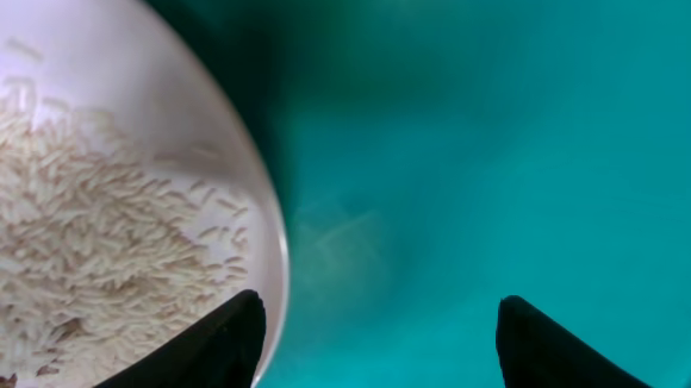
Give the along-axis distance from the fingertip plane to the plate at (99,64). Approximately 3.0cm
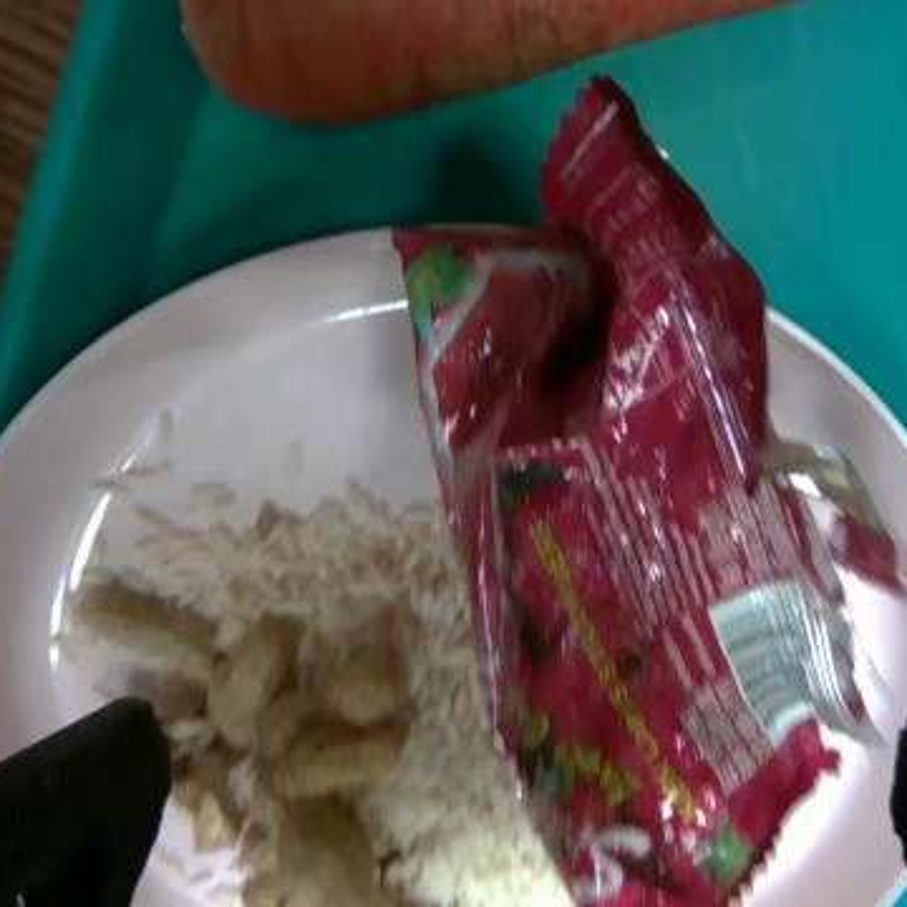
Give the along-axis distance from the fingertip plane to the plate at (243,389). Approximately 5.8cm
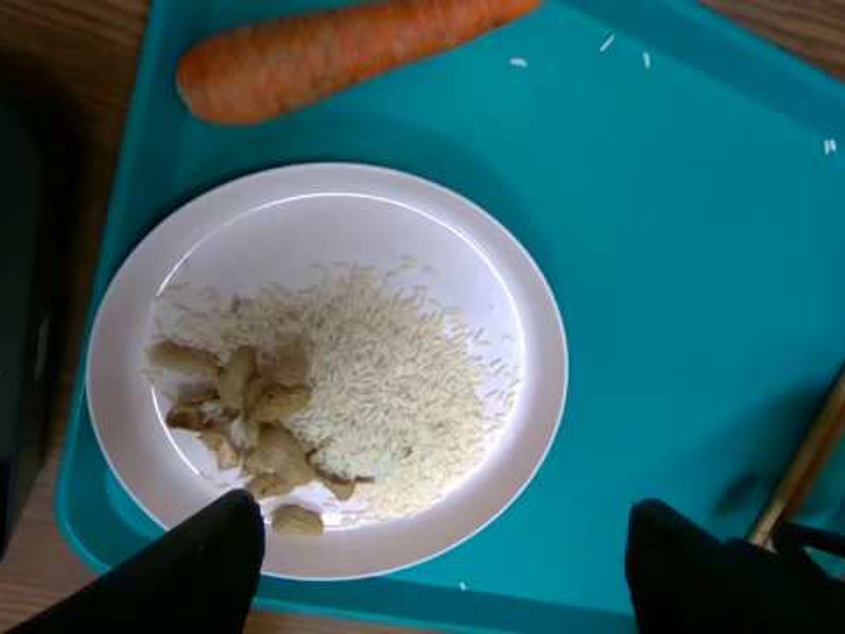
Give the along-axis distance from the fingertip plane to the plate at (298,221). Approximately 13.8cm
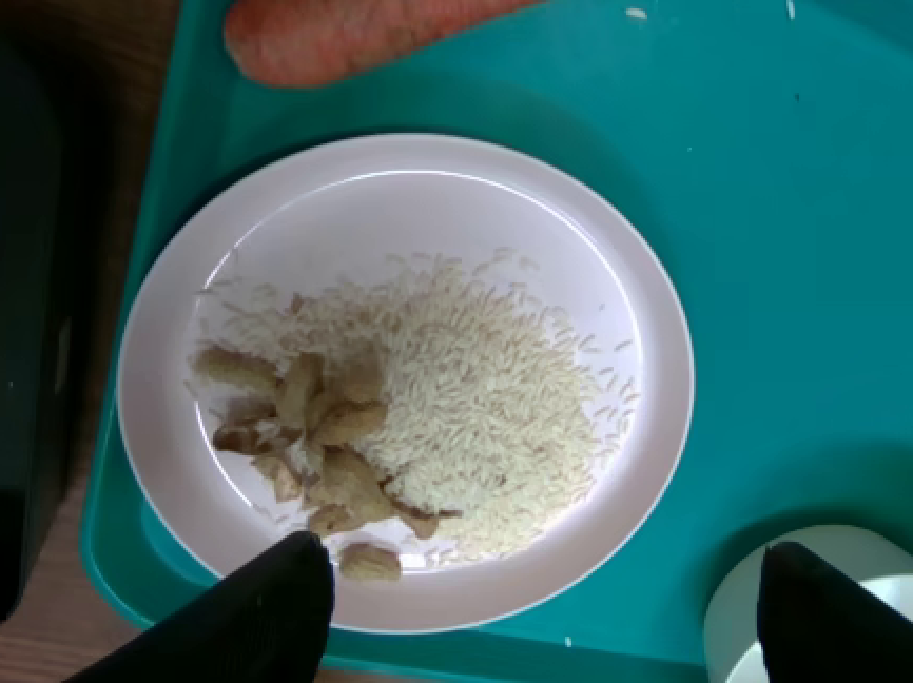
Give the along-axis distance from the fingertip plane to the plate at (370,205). Approximately 13.8cm
